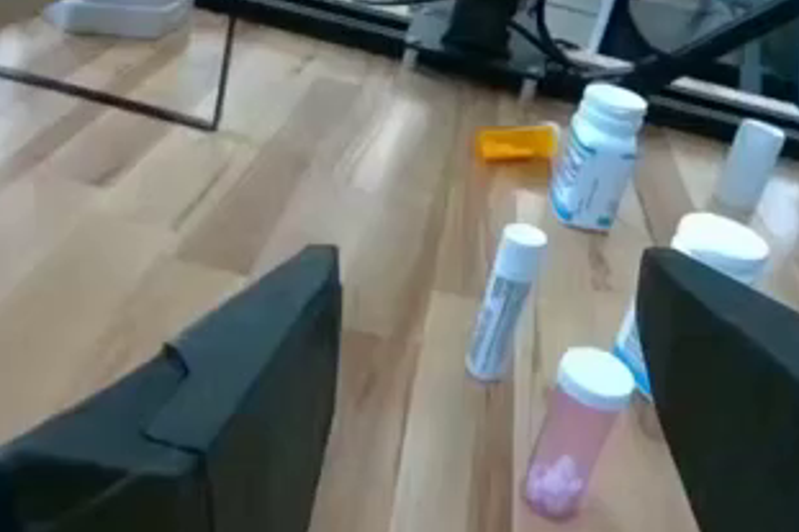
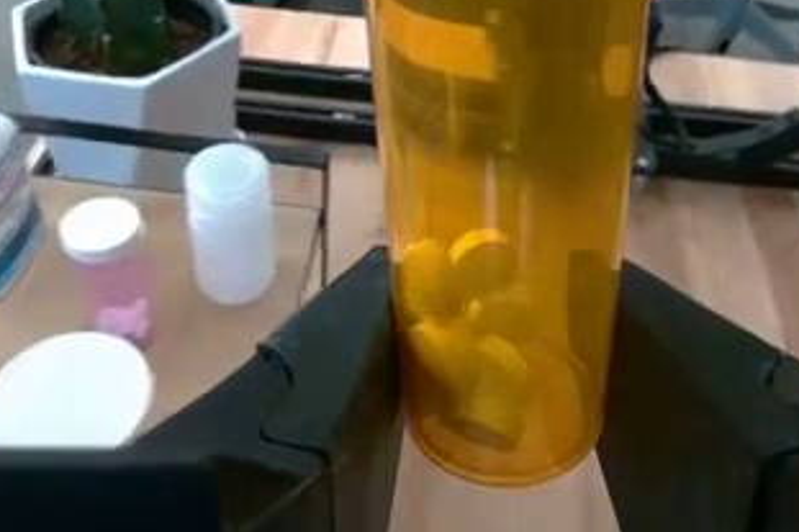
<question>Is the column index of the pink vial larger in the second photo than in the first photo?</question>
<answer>No.</answer>
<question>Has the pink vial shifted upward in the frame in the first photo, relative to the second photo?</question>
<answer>No.</answer>
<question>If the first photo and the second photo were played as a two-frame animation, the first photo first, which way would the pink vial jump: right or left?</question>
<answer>Left.</answer>
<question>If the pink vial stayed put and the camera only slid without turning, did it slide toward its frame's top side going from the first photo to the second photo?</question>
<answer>No.</answer>
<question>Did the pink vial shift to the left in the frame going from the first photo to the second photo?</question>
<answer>Yes.</answer>
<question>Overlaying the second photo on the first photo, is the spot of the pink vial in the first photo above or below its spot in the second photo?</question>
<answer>Below.</answer>
